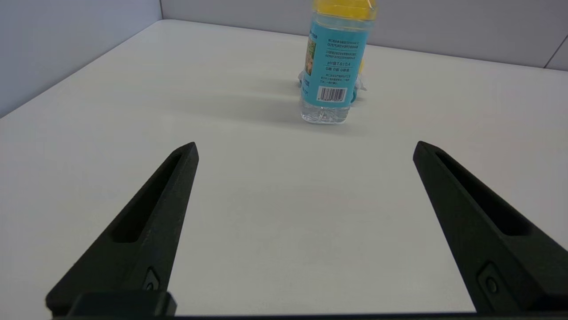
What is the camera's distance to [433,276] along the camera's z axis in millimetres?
203

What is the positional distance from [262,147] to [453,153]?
0.713ft

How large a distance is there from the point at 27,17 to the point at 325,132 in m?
0.349

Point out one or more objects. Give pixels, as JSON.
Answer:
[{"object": "soda water", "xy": [329, 66]}]

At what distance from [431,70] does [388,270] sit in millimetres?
445

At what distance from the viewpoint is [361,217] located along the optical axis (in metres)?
0.239

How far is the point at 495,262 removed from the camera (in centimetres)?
7.3

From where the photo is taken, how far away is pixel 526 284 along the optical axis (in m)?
0.064

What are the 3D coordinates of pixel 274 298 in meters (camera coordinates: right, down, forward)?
(-0.009, 0.085, 0.181)

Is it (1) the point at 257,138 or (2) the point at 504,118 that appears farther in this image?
(2) the point at 504,118

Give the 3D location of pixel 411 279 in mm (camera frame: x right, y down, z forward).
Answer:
(87, 81, 200)

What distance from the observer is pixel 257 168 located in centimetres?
27.2

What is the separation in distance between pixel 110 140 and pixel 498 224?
1.025 ft

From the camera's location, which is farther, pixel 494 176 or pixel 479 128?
pixel 479 128

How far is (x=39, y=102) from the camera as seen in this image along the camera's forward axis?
1.042ft

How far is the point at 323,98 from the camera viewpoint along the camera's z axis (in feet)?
1.043

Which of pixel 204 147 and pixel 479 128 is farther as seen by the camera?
pixel 479 128

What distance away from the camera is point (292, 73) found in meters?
0.449
